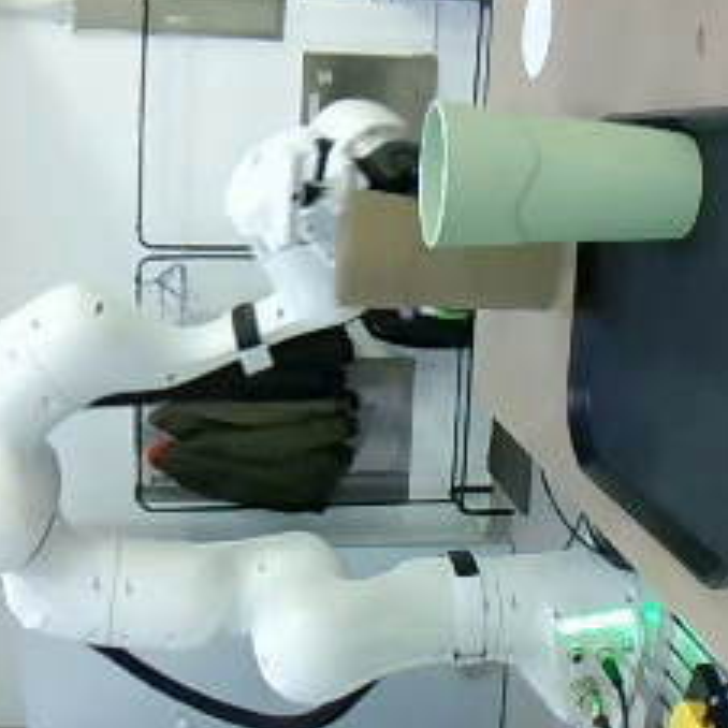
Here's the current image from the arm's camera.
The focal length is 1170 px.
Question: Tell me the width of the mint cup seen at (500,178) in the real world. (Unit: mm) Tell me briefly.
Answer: The real-world width of the mint cup seen at (500,178) is close to 69 millimeters.

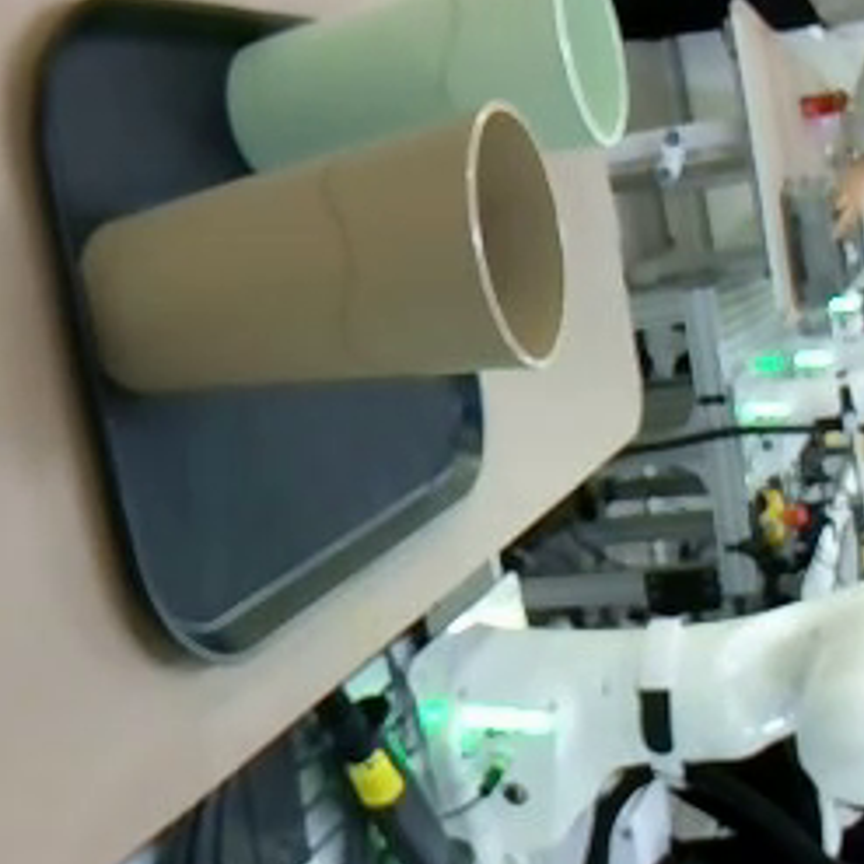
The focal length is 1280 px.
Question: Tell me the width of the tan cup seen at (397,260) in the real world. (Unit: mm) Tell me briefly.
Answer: The real-world width of the tan cup seen at (397,260) is close to 70 millimeters.

